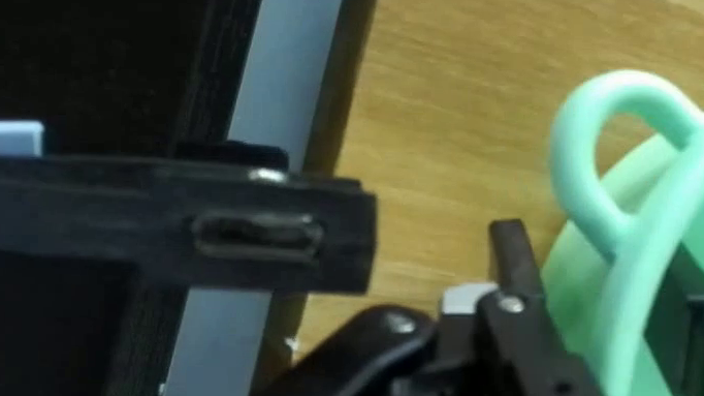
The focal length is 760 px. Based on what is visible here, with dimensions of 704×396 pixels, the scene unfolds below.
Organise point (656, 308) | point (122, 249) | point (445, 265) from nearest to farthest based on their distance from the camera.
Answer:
1. point (122, 249)
2. point (656, 308)
3. point (445, 265)

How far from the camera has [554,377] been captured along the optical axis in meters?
0.098

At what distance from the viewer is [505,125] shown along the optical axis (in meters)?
0.185

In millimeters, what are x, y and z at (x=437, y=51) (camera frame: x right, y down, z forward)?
(21, -36, 181)

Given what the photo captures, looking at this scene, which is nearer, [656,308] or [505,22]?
[656,308]

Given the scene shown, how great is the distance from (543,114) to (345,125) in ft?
0.169

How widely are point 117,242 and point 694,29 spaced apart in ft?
0.540

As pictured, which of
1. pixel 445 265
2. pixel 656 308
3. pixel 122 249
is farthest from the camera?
pixel 445 265

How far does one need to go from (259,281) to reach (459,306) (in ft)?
0.142

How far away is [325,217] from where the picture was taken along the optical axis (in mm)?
111

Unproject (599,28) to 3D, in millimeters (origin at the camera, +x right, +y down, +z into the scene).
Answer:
(65, -45, 191)

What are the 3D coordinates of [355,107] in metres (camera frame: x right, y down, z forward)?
(0.001, -0.021, 0.176)

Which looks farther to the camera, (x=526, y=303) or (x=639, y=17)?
(x=639, y=17)

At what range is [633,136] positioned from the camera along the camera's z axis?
0.631 feet

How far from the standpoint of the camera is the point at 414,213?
0.180m

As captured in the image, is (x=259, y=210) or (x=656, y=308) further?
(x=656, y=308)

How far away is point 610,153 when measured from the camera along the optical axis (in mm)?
190

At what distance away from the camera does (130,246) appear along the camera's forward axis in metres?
0.105

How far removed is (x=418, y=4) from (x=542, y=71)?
36 mm

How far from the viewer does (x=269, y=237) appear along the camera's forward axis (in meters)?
0.110

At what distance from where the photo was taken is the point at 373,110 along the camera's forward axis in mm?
177

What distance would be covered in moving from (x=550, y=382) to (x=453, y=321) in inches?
1.37

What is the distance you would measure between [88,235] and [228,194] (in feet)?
0.060
